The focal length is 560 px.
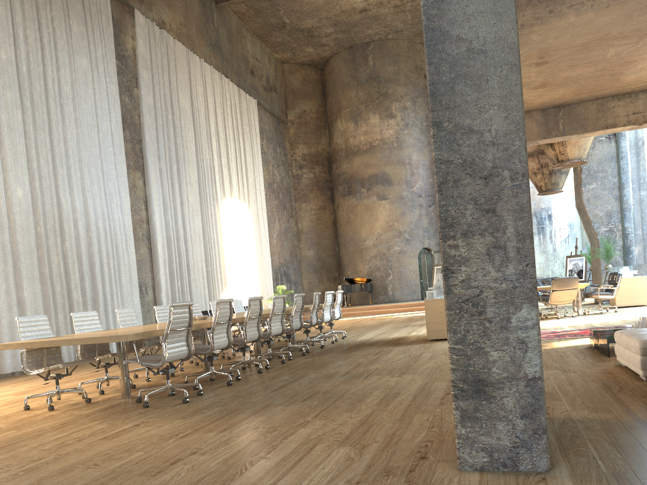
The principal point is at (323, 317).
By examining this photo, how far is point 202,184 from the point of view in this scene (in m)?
16.9

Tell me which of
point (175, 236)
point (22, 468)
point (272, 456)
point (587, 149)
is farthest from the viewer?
point (175, 236)

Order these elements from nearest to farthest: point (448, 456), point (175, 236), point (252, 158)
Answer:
point (448, 456) → point (175, 236) → point (252, 158)

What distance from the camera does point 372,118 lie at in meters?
23.9

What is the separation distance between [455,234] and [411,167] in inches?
877

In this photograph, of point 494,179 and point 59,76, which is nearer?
point 494,179

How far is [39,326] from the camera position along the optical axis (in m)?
6.32

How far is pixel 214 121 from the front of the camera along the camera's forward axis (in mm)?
17964

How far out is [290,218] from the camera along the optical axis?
80.8 ft

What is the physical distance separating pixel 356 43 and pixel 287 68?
3399mm

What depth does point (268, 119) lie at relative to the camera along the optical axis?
23.0m

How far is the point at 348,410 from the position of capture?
459 centimetres

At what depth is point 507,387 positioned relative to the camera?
277 cm

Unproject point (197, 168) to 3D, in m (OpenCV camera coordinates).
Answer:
(-3.80, -4.48, 16.75)

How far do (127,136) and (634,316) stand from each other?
12174 millimetres

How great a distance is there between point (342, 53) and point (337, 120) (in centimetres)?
279

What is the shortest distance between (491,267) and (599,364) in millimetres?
3634

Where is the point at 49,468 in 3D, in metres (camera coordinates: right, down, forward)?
(-1.79, 0.98, 3.62)

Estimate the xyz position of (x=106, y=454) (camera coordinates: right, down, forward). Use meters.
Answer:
(-1.50, 0.95, 3.85)

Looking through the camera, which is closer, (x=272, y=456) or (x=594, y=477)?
(x=594, y=477)

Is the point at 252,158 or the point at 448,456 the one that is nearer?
the point at 448,456

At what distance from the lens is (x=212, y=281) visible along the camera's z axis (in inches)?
670

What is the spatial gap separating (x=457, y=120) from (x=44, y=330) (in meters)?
5.41
